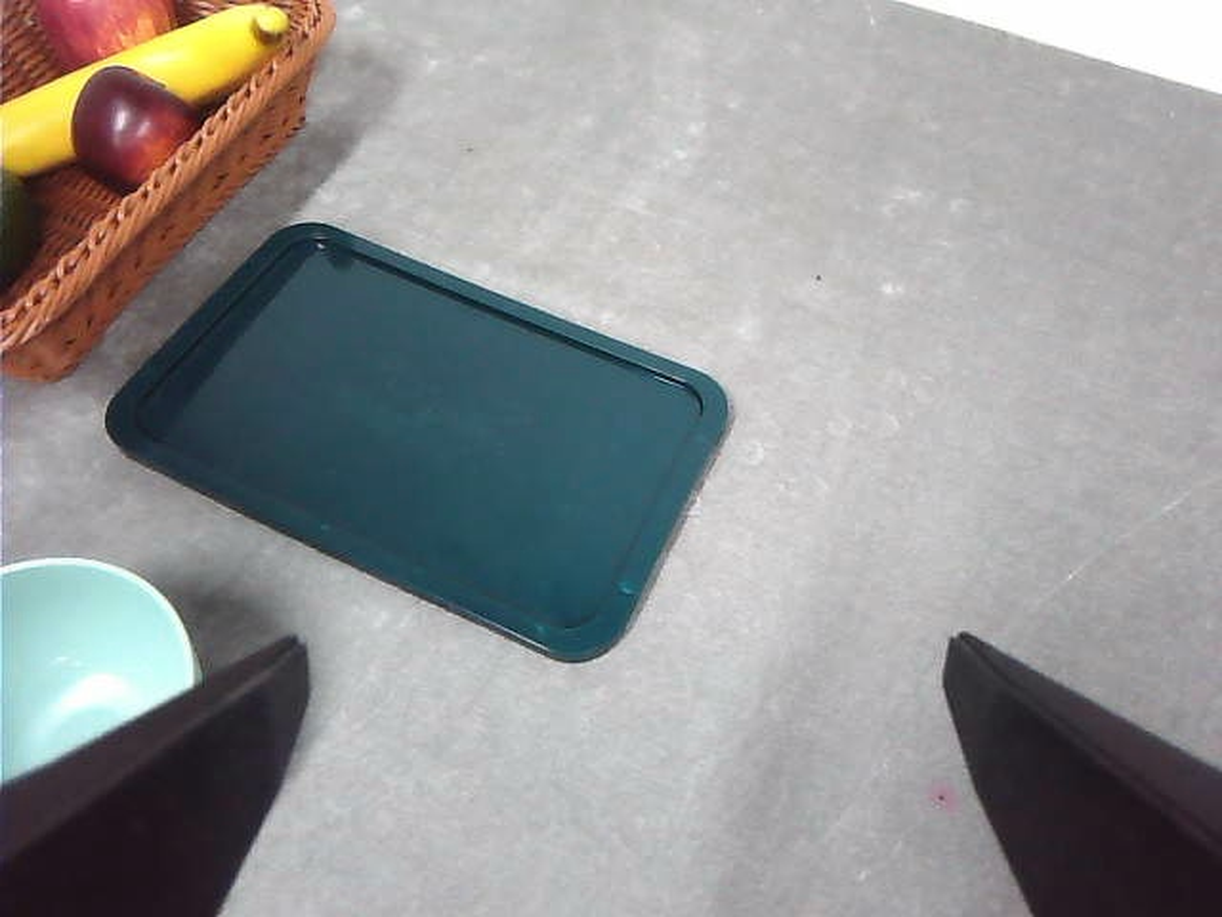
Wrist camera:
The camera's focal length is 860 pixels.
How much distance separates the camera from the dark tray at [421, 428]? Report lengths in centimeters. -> It's about 41.7 cm away.
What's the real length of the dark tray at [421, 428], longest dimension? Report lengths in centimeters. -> Roughly 27.3 cm at its longest.
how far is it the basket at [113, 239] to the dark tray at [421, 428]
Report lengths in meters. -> About 0.162 m apart.
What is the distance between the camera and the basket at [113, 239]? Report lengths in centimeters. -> It's about 39.7 cm away.
